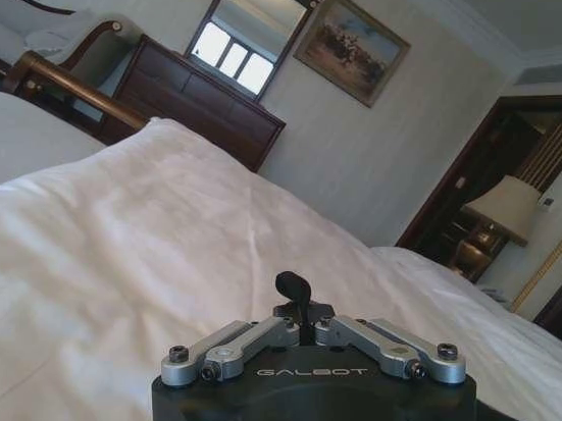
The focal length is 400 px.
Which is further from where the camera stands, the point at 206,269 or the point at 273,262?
the point at 273,262

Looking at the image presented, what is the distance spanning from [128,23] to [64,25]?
596 mm

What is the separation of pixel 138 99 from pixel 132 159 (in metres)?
2.30

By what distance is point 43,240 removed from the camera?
1.090 feet

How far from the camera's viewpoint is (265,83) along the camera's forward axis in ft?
10.91

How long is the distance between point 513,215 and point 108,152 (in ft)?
7.66

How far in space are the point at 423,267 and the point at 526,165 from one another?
182.3 cm

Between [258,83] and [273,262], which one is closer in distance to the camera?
[273,262]

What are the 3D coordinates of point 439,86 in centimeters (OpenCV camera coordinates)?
(139.3, -109.5, 355.7)

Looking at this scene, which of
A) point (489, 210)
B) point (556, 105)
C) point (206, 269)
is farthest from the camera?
point (556, 105)

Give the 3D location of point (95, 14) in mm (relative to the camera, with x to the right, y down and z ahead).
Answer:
(-1385, -1462, 3001)

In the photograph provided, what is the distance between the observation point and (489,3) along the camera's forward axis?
3169 millimetres

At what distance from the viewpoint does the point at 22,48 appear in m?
2.51

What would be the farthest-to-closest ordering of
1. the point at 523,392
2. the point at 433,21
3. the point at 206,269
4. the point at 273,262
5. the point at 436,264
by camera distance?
the point at 433,21
the point at 436,264
the point at 523,392
the point at 273,262
the point at 206,269

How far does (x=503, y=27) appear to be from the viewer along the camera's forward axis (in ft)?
10.96

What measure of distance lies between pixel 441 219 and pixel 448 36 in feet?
5.22

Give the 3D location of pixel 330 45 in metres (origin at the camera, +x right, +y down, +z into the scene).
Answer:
(0.414, -1.365, 3.346)

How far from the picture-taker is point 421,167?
372.4cm

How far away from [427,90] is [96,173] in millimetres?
3524

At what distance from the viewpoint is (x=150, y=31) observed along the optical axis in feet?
10.37

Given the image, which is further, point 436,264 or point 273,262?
point 436,264

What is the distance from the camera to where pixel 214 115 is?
9.565 feet

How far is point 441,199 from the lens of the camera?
3665 mm
